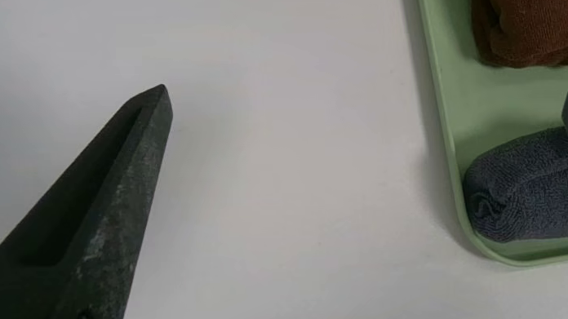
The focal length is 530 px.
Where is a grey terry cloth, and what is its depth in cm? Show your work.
Position in the image: (530, 197)
Edges: (513, 140), (542, 238)
Size in the image = √((542 − 513)² + (238 − 140)²) = 102 px
Real size ≈ 5.0 cm
Distance from the camera = focal length × real size / size in the image = 530 × 5.0 / 102 = 26.0 cm
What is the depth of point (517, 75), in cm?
32.3
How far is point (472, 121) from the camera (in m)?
0.31
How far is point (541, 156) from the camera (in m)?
0.26
